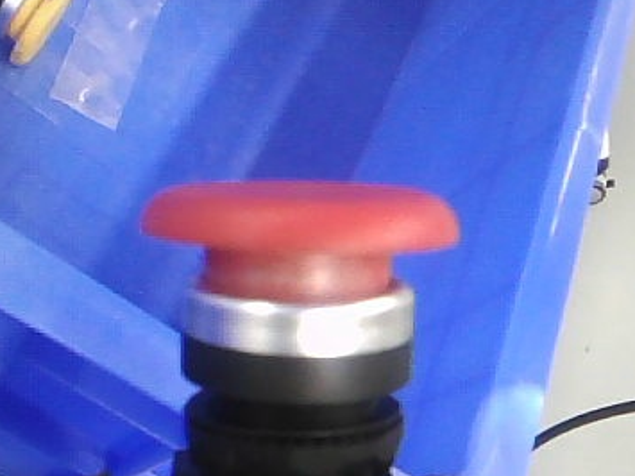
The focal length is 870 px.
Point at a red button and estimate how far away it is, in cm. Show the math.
Pixel: (306, 244)
Edge pixels: (166, 238), (442, 247)
Apparent span = √((442 - 166)² + (247 - 238)²) = 276 px
True span ≈ 3.2 cm
Distance from the camera = focal length · true span / apparent span = 870 · 3.2 / 276 = 10.1 cm
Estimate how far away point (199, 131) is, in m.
0.406
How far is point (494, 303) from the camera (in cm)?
23.5
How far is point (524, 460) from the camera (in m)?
0.209
